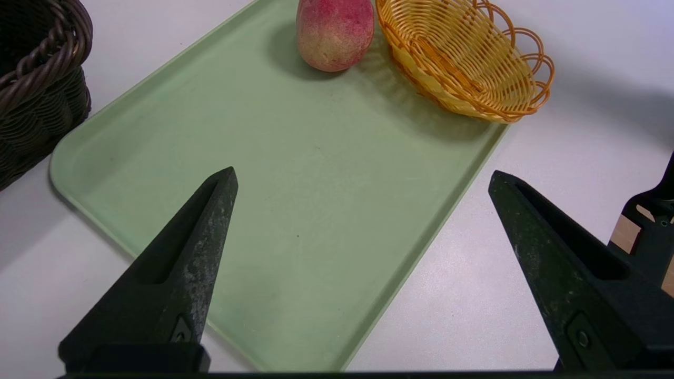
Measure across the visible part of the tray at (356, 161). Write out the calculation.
Real size ≈ 27.2 cm
Edges: (153, 73), (410, 270)
Size in pixels = √((410 − 153)² + (270 − 73)²) = 324 px
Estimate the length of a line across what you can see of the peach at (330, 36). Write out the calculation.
Real size ≈ 6.5 cm
Edges: (297, 36), (373, 36)
Size in pixels = 373 − 297 = 76 px
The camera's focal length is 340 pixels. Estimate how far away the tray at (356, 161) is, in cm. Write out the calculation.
Depth = focal length × real size / size in pixels = 340 × 27.2 / 324 = 28.5 cm
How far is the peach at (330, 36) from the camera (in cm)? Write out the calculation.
Depth = focal length × real size / size in pixels = 340 × 6.5 / 76 = 29.1 cm
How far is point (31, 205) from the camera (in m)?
0.247
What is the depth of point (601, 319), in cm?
7.1
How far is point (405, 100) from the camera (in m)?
0.330
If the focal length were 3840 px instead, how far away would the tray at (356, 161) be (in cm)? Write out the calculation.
Depth = focal length × real size / size in pixels = 3840 × 27.2 / 324 = 322.4 cm
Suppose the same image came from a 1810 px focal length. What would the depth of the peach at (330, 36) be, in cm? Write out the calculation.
Depth = focal length × real size / size in pixels = 1810 × 6.5 / 76 = 154.8 cm
